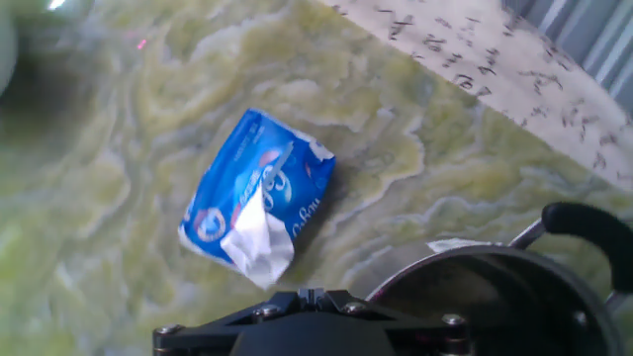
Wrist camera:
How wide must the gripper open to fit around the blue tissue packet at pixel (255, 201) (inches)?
4.2 inches
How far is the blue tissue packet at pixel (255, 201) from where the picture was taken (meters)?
0.404 meters
